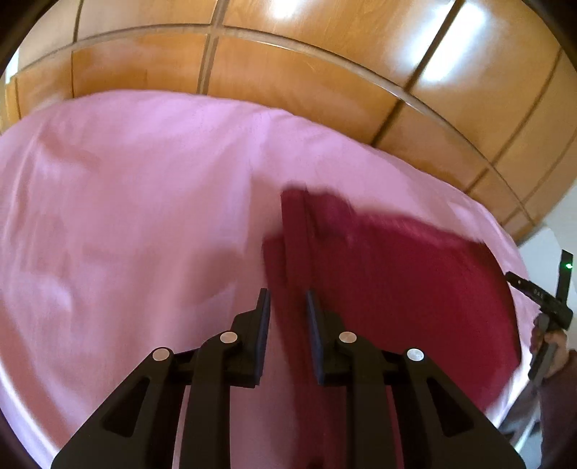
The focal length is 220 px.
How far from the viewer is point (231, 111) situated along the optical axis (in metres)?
0.291

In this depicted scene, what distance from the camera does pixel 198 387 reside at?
0.052 m

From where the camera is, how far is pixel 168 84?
1.075 ft

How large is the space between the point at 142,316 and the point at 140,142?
0.689ft

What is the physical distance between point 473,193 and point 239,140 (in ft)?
2.397

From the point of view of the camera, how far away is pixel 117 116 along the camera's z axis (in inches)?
8.64

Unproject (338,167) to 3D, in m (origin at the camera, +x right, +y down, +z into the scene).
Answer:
(0.069, -0.100, 0.287)

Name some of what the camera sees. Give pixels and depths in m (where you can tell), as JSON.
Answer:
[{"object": "dark red garment", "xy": [397, 274]}, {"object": "wooden wardrobe", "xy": [289, 65], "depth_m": 0.321}, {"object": "pink sheet", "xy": [126, 217], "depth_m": 0.157}]

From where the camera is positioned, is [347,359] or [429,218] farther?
[429,218]

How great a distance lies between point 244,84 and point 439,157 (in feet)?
1.658

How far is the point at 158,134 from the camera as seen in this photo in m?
0.226

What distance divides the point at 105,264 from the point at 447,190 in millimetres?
631

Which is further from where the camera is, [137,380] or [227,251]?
[227,251]

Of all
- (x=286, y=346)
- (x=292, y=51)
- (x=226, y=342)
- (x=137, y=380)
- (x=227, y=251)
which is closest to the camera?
(x=137, y=380)

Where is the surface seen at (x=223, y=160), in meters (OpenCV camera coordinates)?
(-0.072, -0.091, 0.230)

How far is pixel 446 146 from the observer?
1.389 ft

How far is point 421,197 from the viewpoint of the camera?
0.340m

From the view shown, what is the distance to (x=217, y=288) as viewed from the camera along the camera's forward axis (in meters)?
0.153
